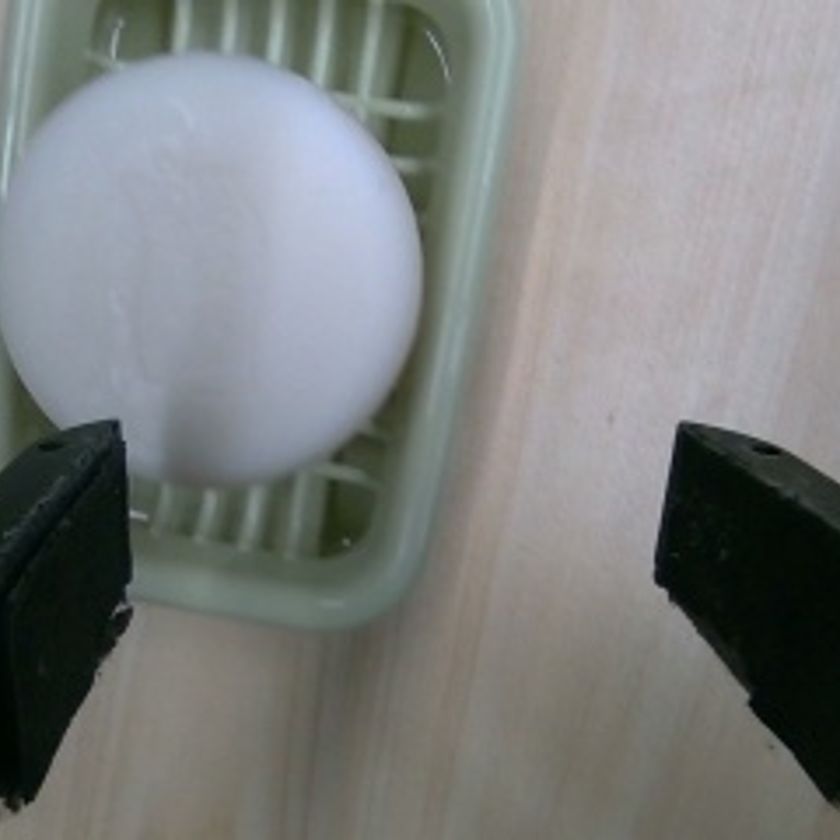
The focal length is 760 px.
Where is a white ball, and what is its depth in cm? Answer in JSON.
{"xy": [281, 344], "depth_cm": 11.2}
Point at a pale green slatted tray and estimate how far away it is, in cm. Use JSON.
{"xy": [295, 551], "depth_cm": 14.6}
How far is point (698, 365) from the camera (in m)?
0.158
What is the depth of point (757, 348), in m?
0.156
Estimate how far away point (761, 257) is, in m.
0.153
